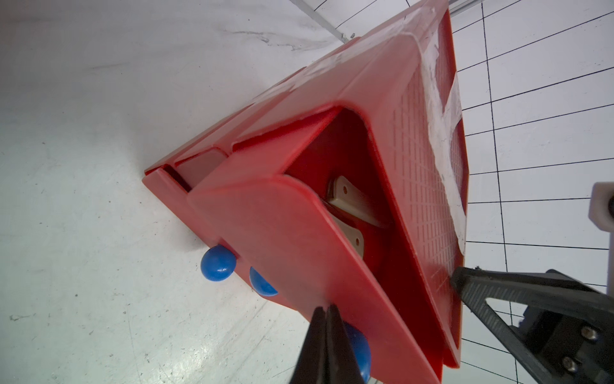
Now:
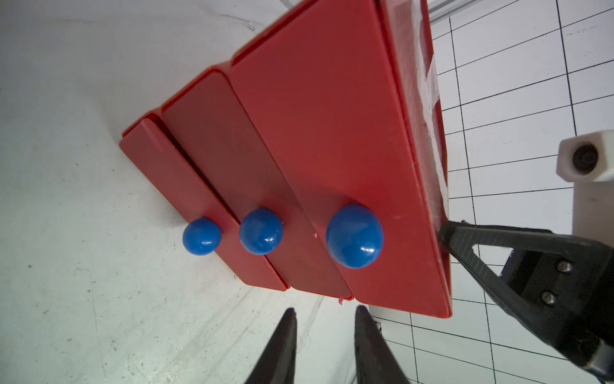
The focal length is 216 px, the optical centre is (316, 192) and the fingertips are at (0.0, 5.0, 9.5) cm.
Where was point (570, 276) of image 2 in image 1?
[595, 346]
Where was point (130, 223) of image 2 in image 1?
[156, 249]
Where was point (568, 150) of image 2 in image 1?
[603, 194]
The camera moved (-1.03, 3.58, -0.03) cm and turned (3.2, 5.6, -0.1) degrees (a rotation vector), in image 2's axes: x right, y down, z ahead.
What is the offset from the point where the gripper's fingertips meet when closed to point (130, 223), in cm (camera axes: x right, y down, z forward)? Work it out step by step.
Match in image 1: (156, 249)
Lens distortion: small
With the camera's turn undone = (156, 249) rotated by (-3.2, -5.6, 0.1) degrees = (117, 267)
Parallax in y = 267 − 223 = 44 px
Pixels from centre = 267 − 192 = 75 px
Depth = (focal length × move down − pixels from centre × move ahead) / parallax = (216 × 3.58 − 75 × (-0.03)) / 44 = (773.28 − (-2.25)) / 44 = 775.53 / 44 = 17.6 cm
Right of the camera ≈ -15.3 cm
Down from the camera ≈ 2.4 cm
Offset = (right, down, depth) − fingertips = (-15.3, 2.4, 17.6) − (0.0, 5.0, 9.5) = (-15.3, -2.6, 8.1) cm
Between the fingers? no
